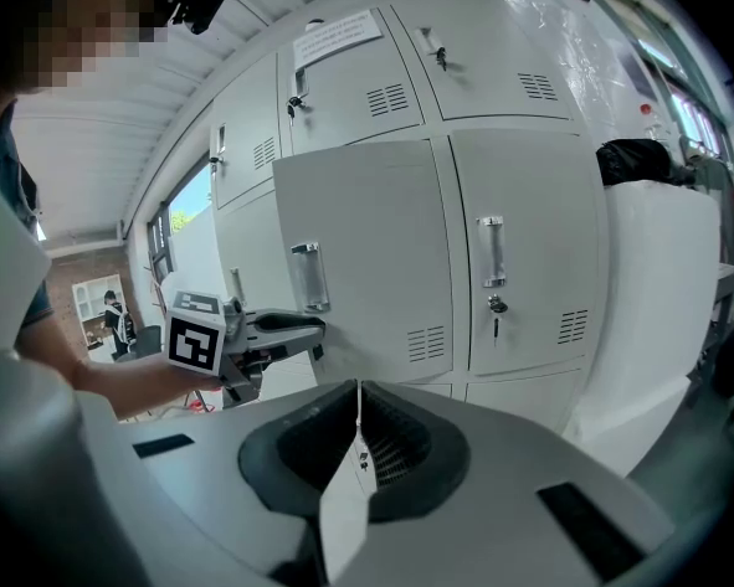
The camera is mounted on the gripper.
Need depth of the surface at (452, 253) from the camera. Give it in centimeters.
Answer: Around 30.0 centimeters.
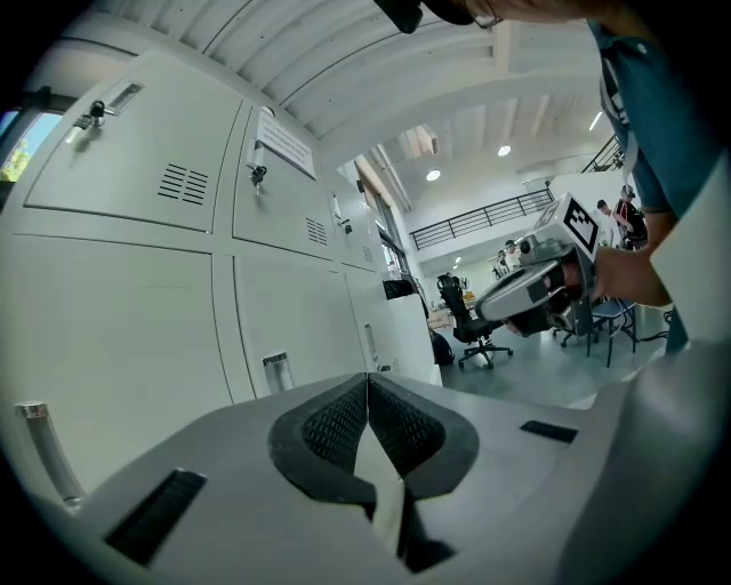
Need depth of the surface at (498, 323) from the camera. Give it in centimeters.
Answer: Around 185.6 centimeters.
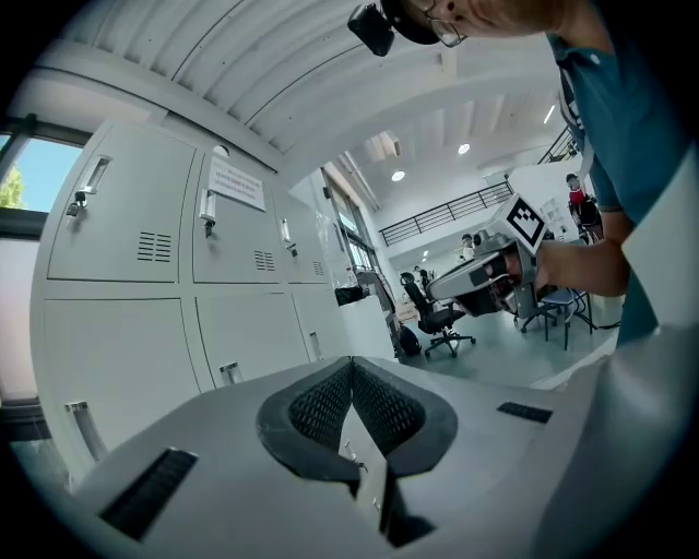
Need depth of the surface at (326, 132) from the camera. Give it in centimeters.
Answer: Around 143.7 centimeters.
